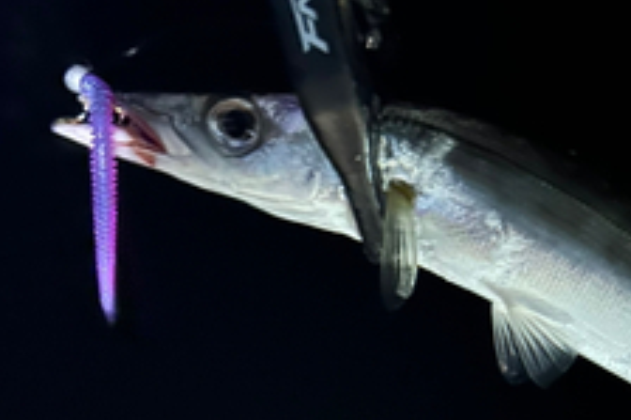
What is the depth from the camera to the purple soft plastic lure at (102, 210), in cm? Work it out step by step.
Opposite edges: (76, 65), (114, 323)
Real size across the view ≈ 7.2 cm
Size in the image = √((114 - 76)² + (323 - 65)²) = 261 px
Focal length ≈ 1130 px
Distance from the camera = focal length · real size / size in the image = 1130 · 7.2 / 261 = 31.2 cm
